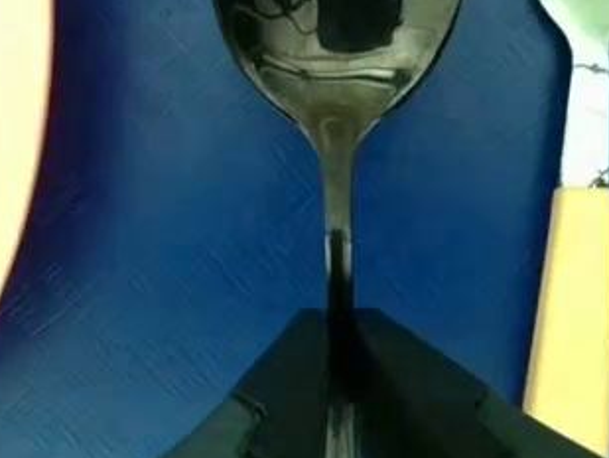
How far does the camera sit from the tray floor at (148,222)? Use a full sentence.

Looking through the camera, the tray floor at (148,222) is about 13.8 centimetres away.

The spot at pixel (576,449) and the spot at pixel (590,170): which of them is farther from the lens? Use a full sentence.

Of the spot at pixel (576,449) and the spot at pixel (590,170), the more distant from the viewpoint is the spot at pixel (590,170).

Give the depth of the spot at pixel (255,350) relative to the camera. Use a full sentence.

The spot at pixel (255,350) appears at a camera distance of 14.3 centimetres.

